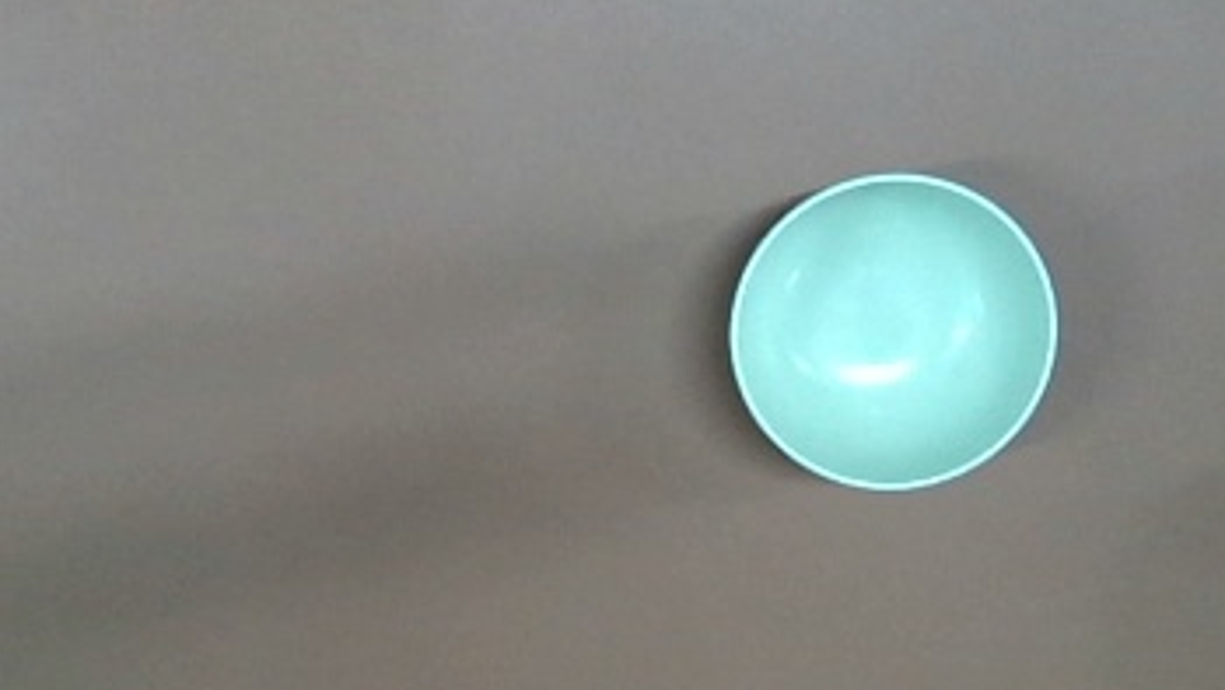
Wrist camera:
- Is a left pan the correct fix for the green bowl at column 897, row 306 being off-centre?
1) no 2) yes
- 1)
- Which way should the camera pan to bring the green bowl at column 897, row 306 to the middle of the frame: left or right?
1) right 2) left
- 1)
